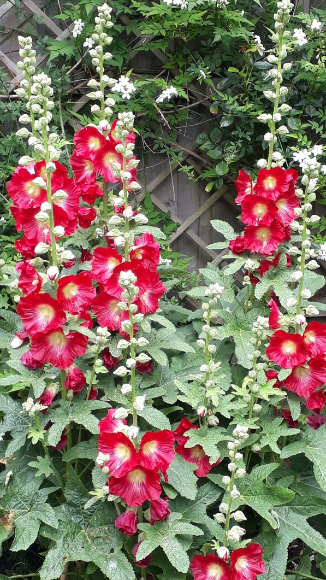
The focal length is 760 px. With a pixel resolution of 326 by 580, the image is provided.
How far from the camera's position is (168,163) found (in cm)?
281

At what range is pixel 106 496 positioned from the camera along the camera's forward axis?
1.70 m

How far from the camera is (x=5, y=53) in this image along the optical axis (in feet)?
8.54

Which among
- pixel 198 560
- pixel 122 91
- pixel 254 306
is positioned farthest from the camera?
pixel 122 91

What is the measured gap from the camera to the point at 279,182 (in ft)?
6.31

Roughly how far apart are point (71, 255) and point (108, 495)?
1.77ft

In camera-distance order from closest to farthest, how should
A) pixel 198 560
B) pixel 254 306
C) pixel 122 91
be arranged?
1. pixel 198 560
2. pixel 254 306
3. pixel 122 91

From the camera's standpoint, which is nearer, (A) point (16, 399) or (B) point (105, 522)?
(B) point (105, 522)

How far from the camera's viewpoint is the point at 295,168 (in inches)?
109

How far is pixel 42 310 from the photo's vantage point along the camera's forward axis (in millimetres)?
1662

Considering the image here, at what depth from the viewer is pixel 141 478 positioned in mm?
1599

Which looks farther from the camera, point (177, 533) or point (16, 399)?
point (16, 399)

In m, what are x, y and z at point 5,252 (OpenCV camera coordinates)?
(-0.47, -0.11, 2.30)

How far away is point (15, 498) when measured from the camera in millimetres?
1802

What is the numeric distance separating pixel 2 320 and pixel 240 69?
52.4 inches

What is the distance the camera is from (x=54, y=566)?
1661 millimetres

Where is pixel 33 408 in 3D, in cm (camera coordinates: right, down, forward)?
(-29, 26, 169)

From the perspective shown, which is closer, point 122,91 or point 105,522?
point 105,522

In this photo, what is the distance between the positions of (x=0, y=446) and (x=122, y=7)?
4.83 feet

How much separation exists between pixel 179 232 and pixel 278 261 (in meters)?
0.84

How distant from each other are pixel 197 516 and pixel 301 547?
101cm

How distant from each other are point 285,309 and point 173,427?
0.44 meters

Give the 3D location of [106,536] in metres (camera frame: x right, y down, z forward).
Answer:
(-0.13, 0.57, 1.73)
